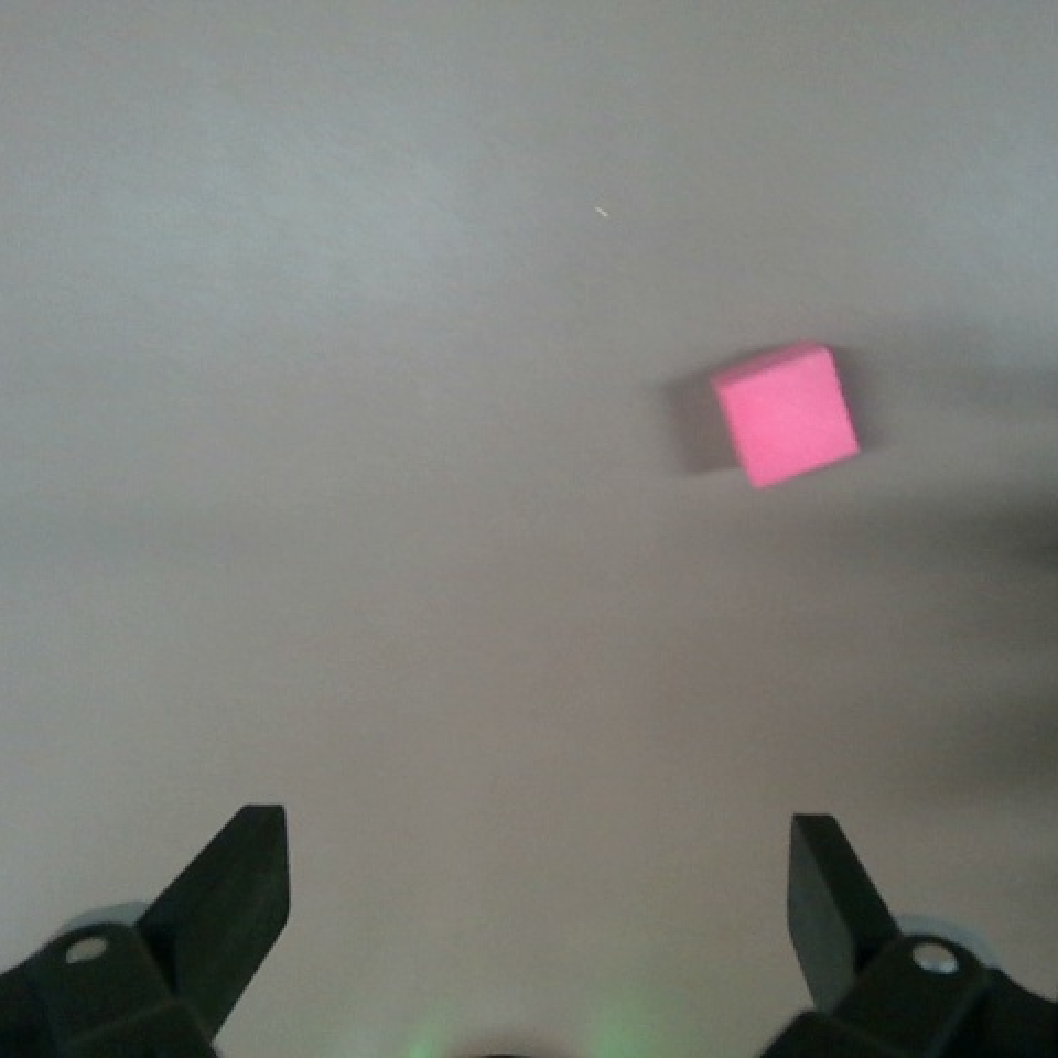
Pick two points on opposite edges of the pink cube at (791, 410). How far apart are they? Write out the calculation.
Real span ~ 6.0 cm
Opposite edges: (732, 432), (840, 394)
Apparent span = sqrt((840 - 732)**2 + (432 - 394)**2) = 114 px
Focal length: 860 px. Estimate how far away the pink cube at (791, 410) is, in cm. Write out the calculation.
Distance from the camera = focal length * real span / apparent span = 860 * 6.0 / 114 = 45.3 cm
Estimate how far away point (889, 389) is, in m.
0.509
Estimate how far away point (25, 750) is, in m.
0.612
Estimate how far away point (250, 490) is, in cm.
54.6
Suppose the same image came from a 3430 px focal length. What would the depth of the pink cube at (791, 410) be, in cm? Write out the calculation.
Distance from the camera = focal length * real span / apparent span = 3430 * 6.0 / 114 = 180.5 cm
